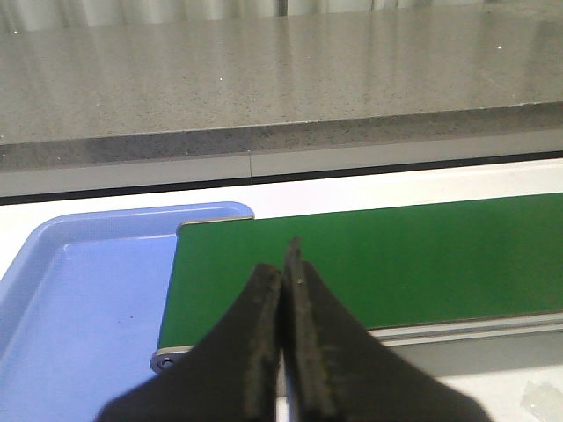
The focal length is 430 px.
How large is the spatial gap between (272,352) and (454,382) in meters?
0.344

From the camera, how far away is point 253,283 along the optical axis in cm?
10.4

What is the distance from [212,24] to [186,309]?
2.936 ft

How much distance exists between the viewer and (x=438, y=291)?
0.357 m

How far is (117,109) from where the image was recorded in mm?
641

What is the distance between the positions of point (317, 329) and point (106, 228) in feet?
1.636

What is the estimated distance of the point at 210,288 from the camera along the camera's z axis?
37.2 cm

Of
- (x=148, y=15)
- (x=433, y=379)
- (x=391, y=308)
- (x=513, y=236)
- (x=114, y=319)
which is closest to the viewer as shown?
(x=433, y=379)

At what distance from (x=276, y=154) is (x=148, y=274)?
240 millimetres

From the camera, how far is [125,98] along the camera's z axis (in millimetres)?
678

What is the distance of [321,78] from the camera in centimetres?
71.4

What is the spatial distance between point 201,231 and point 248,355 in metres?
0.370

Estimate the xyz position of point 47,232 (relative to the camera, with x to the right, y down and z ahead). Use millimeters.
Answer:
(-276, 48, 510)

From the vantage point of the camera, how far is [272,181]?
63.6cm

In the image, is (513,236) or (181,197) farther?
(181,197)

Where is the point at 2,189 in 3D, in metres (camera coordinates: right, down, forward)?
(-0.390, -0.003, 0.605)

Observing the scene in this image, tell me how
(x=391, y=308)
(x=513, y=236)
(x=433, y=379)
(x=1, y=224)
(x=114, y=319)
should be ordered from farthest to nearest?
(x=1, y=224) → (x=114, y=319) → (x=513, y=236) → (x=391, y=308) → (x=433, y=379)

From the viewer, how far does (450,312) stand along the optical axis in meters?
0.339

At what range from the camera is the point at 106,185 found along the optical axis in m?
0.617

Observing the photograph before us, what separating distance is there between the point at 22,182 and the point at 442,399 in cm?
66.2

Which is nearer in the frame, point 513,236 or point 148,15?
point 513,236

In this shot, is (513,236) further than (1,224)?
No

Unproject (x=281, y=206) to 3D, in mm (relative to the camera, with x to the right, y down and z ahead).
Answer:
(-2, 20, 583)
